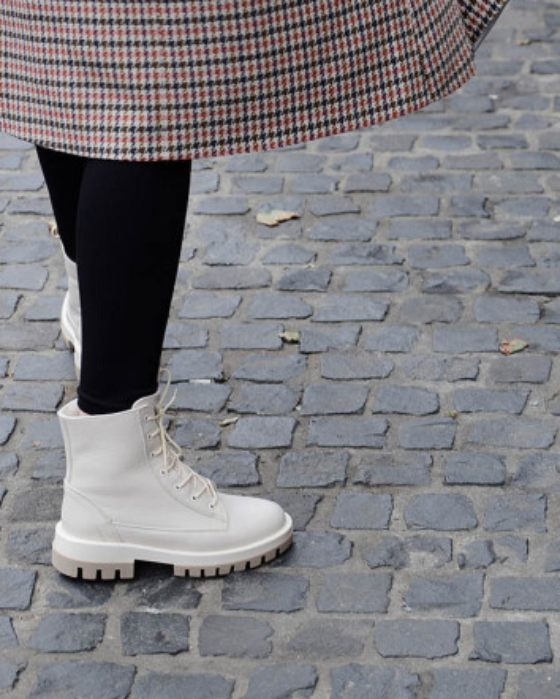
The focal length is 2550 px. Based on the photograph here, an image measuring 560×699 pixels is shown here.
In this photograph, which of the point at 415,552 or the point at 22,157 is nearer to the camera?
the point at 415,552

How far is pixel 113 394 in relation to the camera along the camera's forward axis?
4.31 m

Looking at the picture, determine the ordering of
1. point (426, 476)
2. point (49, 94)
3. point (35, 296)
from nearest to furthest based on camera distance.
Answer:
point (49, 94) < point (426, 476) < point (35, 296)

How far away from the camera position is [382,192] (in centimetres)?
699

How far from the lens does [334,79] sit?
403 cm

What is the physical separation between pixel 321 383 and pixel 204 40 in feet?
5.62

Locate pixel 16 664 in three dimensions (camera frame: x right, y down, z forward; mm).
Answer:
(-428, 513, 4139)

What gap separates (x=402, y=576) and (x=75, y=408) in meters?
0.64

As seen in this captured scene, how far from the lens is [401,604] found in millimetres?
4346

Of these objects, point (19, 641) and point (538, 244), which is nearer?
point (19, 641)

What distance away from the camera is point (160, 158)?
12.9 ft

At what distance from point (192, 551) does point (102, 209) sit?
0.74m

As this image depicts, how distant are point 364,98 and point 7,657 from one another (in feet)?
3.55

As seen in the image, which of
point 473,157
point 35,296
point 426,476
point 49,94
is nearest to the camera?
point 49,94

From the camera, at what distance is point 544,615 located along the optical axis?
4.27 metres

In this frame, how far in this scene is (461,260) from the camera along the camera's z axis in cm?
633

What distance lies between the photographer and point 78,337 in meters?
5.53

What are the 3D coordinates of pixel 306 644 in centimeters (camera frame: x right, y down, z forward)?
(4, 49, 420)

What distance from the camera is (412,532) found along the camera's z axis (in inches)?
184

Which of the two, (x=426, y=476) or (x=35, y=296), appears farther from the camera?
(x=35, y=296)

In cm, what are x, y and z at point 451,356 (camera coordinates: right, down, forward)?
(38, 2, 564)

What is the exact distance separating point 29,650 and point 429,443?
1.20 metres

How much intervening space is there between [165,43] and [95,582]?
109 cm
